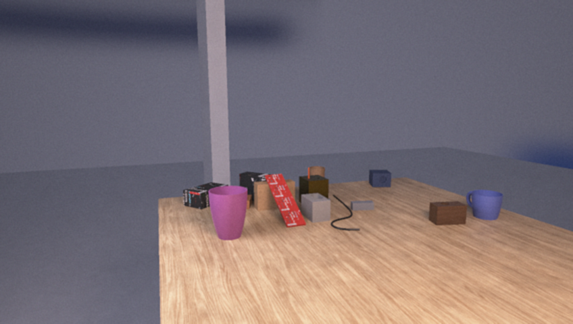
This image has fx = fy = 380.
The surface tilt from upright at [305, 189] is 0°.
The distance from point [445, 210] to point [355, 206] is 234 millimetres.
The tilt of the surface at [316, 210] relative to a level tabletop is 90°.
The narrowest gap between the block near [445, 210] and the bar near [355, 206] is 149 millimetres.
